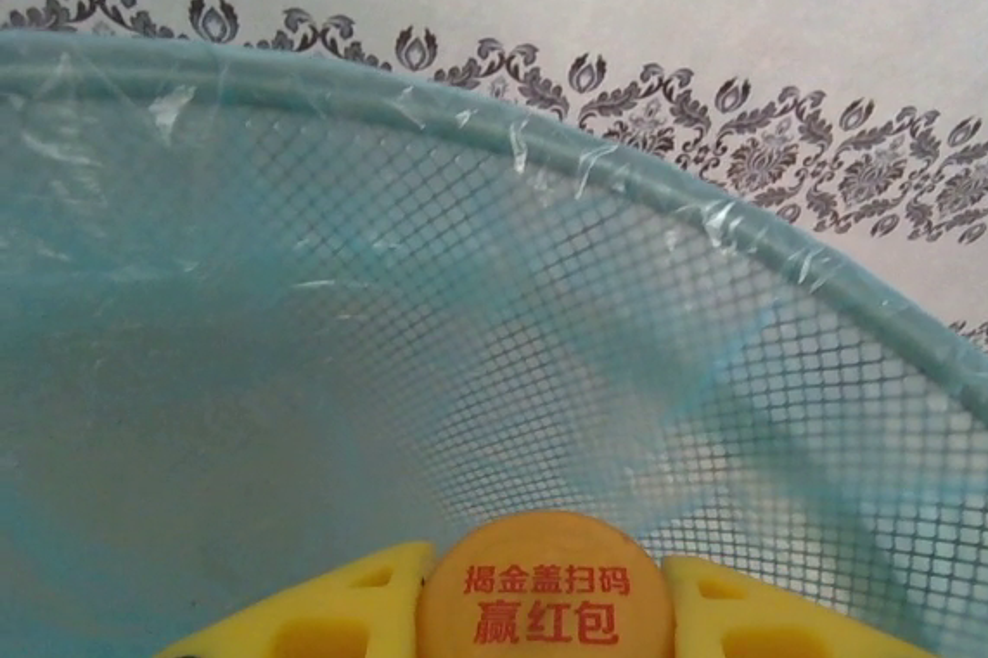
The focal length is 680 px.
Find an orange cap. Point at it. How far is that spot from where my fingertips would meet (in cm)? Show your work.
Where the fingertips would meet: pixel (548, 590), depth ≈ 9.4 cm
Orange cap: pixel (544, 622), depth ≈ 7.1 cm
Ahead = object depth - fingertip depth = 7.1 - 9.4 = -2.3 cm
Right of the fingertips ≈ -0.1 cm
Down from the fingertips ≈ -0.5 cm
Distance = sqrt(ahead^2 + right^2 + down^2) = sqrt((-2.3)^2 + (-0.1)^2 + (-0.5)^2) = 2.4 cm
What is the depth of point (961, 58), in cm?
26.4
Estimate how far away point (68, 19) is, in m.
0.191
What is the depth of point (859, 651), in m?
0.066
